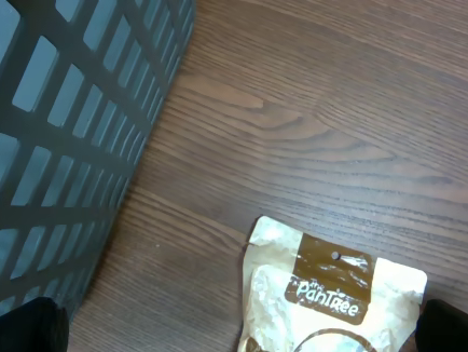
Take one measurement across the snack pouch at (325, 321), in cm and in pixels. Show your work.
Physical size ≈ 14.5 cm
Edge pixels: (242, 301), (405, 340)
Size in pixels = √((405 - 242)² + (340 - 301)²) = 168 px
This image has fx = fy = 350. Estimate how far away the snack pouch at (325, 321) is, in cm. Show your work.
Distance from the camera = focal length × physical size / size in pixels = 350 × 14.5 / 168 = 30.2 cm
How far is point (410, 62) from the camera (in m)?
0.33
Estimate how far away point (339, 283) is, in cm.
30.4
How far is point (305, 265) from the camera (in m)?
0.31
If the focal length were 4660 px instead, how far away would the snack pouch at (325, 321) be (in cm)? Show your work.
Distance from the camera = focal length × physical size / size in pixels = 4660 × 14.5 / 168 = 402.2 cm
